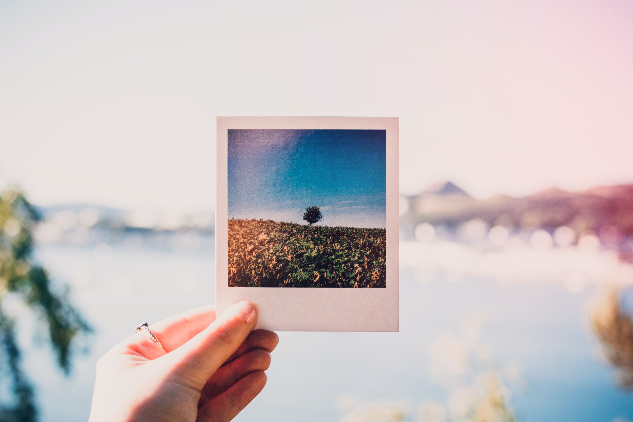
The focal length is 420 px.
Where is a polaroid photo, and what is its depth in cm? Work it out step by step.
Location: (308, 221)
Edges: (289, 117), (329, 329)
Span in the image = √((329 - 289)² + (329 - 117)²) = 216 px
Physical span ≈ 10.8 cm
Depth = focal length · physical span / span in the image = 420 · 10.8 / 216 = 21.0 cm
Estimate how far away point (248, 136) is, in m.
0.209
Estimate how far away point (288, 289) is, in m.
0.205
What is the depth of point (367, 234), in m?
0.208
